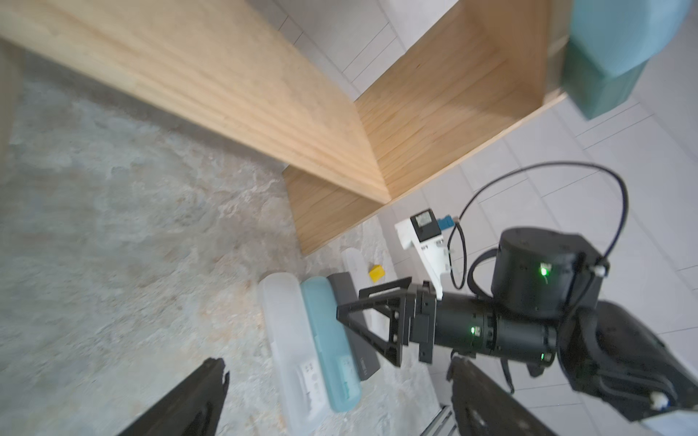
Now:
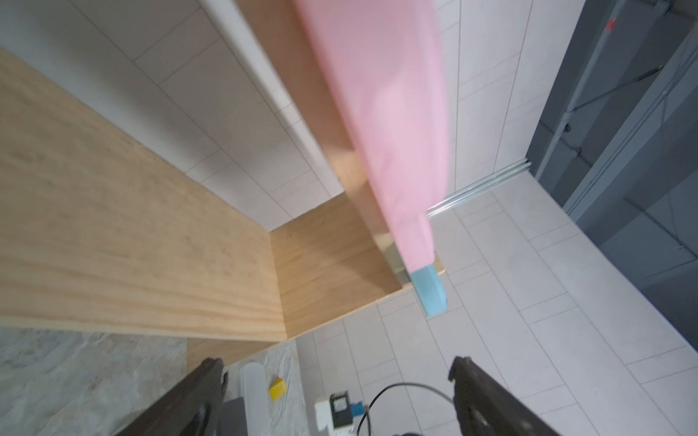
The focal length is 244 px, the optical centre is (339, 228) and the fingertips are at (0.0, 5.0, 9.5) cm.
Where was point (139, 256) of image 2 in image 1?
[251, 80]
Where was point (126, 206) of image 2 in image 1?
[227, 32]
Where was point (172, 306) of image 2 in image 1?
[290, 133]
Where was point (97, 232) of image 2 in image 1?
[212, 45]
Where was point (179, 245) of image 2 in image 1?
[280, 83]
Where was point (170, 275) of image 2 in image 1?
[281, 107]
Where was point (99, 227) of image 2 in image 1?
[212, 41]
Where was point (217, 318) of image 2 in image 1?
[329, 159]
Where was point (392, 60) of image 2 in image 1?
out of view
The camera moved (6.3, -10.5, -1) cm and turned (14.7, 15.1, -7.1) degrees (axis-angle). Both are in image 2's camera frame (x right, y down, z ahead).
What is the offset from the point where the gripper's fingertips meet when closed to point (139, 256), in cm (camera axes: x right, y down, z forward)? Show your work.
In image 1: (251, 80)
Lens distortion: small, but non-square pixels can throw off triangulation
Depth ≈ 23.2 cm
Right of the camera ≈ -18.9 cm
Down from the camera ≈ 2.4 cm
Offset = (right, down, depth) - fingertips = (-18.9, 2.4, 23.2) - (0.0, 5.0, 9.5) = (-18.9, -2.6, 13.7) cm
Would the fingertips close on that exact spot? no
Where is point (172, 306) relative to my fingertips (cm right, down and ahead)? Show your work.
In image 1: (290, 133)
Lens distortion: small, but non-square pixels can throw off triangulation
Depth ≈ 24.3 cm
Right of the camera ≈ -16.5 cm
Down from the camera ≈ 7.1 cm
Offset = (right, down, depth) - fingertips = (-16.5, 7.1, 24.3) - (0.0, 5.0, 9.5) = (-16.5, 2.1, 14.8) cm
Would the fingertips close on that exact spot? no
